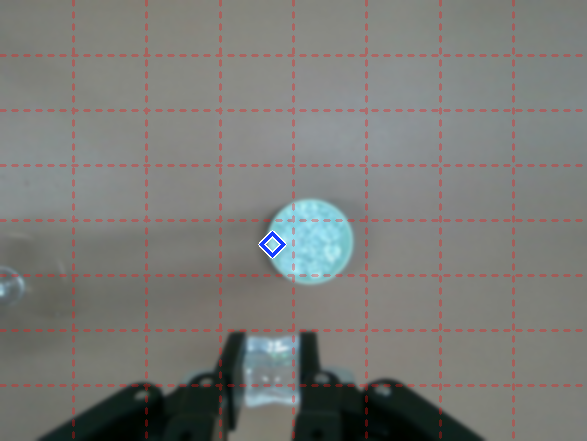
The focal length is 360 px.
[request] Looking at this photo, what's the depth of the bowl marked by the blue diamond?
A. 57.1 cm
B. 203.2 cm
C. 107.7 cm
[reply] A
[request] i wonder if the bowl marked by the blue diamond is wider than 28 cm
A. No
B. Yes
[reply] A
